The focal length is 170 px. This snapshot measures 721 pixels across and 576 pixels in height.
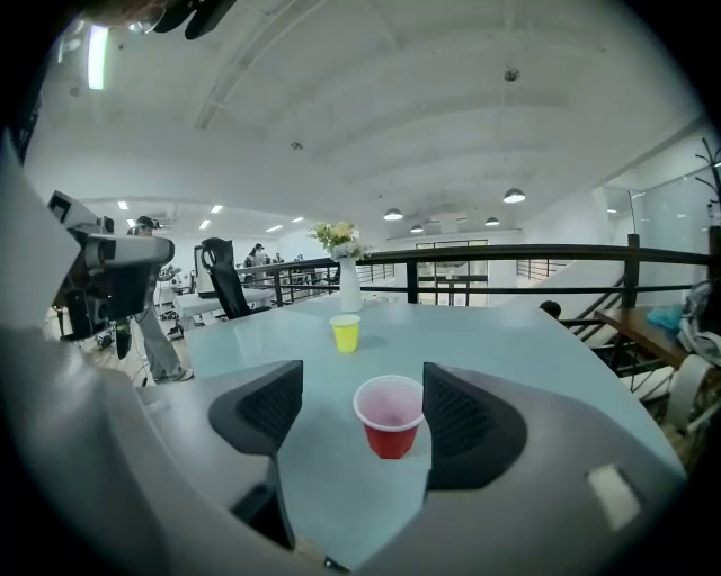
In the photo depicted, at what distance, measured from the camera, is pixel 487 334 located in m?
0.404

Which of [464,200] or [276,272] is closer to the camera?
[276,272]

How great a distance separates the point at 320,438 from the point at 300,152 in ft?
14.821

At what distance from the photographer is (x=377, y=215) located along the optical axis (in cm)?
625.7

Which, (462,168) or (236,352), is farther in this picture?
(462,168)

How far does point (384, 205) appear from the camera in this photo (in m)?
5.596

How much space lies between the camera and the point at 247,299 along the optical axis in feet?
4.455

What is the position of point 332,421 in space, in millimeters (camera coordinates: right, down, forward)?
(-41, 195, 199)

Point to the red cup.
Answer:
(391, 423)

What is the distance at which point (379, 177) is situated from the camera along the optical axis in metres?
4.281

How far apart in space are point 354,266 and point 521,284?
7076 mm

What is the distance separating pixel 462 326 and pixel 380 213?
6261mm

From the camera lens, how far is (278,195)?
3.130m

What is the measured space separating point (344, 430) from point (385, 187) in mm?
5477

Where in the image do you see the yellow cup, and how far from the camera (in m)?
(344, 333), 0.385 m

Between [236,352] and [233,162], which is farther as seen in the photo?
[233,162]

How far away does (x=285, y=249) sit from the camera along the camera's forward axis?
5.698 meters

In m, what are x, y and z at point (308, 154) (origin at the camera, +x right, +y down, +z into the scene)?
(-1.232, -2.931, 3.267)

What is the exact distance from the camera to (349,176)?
167.02 inches
